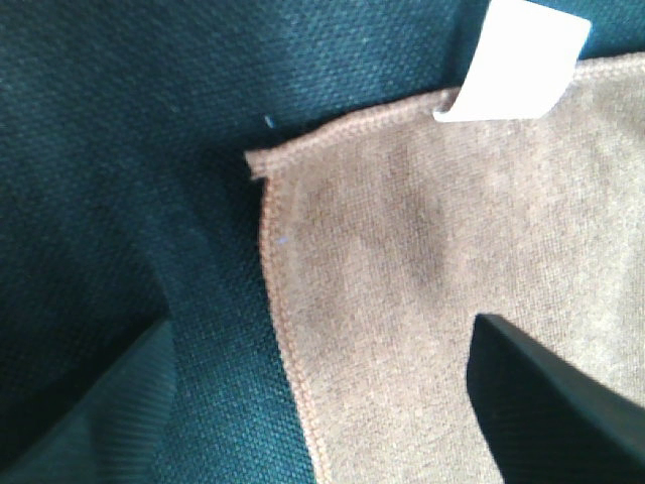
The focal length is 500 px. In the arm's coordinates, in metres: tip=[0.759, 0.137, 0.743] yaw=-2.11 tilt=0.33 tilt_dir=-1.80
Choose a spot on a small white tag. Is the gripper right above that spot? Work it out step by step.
Small white tag: at (529, 45)
Spot straight below the gripper: (316, 344)
Gap right in the picture ≈ 0.054 m
Gap up in the picture ≈ 0.072 m
Picture right, in the arm's axes = (cos(yaw), sin(yaw)) = (cos(-2.11), sin(-2.11)) = (-0.513, -0.858)
Picture up, in the arm's axes = (-sin(yaw), cos(yaw)) = (0.858, -0.513)
Move = gap right * picture right + gap up * picture up = 0.054 * (-0.513, -0.858) + 0.072 * (0.858, -0.513) = (0.034, -0.083) m
Goal = tip + move = (0.759, 0.137) + (0.034, -0.083) = (0.793, 0.054) m
Distance to move = sqrt(0.034^2 + (-0.083)^2) = 0.090 m
Lined up (within 0.02 m)? 0.090 >= 0.02, so no
